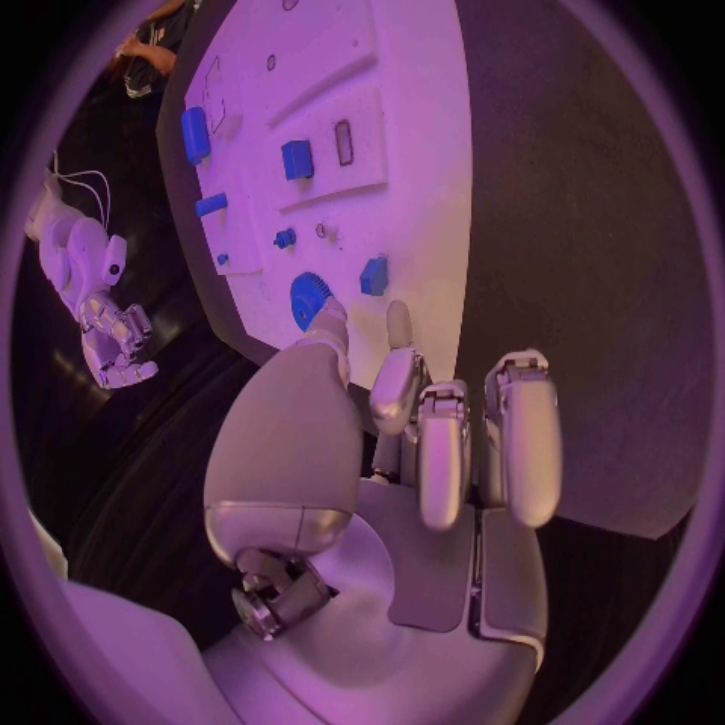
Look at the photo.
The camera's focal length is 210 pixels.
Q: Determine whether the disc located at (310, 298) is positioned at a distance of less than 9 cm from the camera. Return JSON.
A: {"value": false}
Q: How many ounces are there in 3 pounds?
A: 48 ounces
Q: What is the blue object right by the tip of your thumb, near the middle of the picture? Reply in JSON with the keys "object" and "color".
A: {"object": "gear", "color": "blue"}
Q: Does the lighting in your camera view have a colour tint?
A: Yes, the picture has a strong purple-pink tint.
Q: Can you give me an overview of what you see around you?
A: My robotic hand is reaching over a pale board that holds several blue parts of different shapes. Another robotic hand is visible on the left against a dark background. Part of a person can be seen at the top left.
